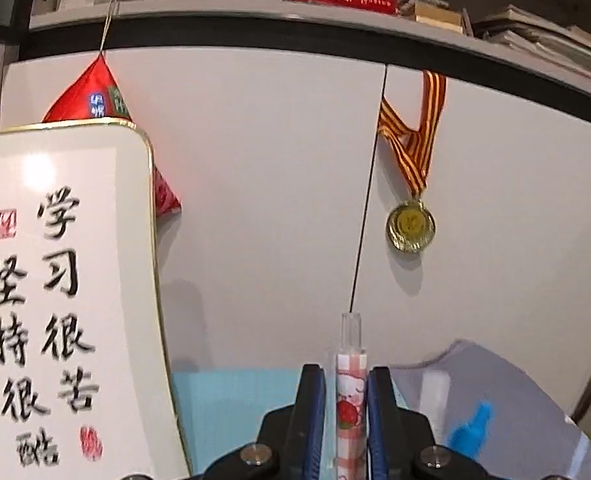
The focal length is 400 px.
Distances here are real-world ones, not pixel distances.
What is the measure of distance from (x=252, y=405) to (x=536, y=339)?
518mm

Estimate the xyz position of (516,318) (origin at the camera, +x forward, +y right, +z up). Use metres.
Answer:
(0.558, 0.352, -0.122)

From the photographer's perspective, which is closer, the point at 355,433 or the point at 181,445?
the point at 355,433

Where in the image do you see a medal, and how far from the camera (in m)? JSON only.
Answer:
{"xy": [411, 224], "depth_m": 0.487}

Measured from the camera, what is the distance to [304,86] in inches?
17.63

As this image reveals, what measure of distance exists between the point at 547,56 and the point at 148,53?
2.086ft

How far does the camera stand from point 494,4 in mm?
658

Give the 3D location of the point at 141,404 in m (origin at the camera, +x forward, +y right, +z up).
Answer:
(0.203, -0.091, -0.091)

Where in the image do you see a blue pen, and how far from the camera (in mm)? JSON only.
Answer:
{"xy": [469, 429], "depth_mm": 124}

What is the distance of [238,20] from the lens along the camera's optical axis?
1.436 feet

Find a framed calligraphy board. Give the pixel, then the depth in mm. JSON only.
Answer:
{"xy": [23, 322], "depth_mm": 182}

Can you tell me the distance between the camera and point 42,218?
194 millimetres

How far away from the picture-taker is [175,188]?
1.558 feet

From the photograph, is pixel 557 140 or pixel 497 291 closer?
pixel 557 140

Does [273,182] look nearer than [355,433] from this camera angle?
No

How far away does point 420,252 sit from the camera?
0.52 meters

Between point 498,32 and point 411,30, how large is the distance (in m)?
0.27

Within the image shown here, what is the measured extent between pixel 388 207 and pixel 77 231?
0.38 metres

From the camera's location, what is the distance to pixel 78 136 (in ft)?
0.68

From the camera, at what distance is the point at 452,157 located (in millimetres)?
479
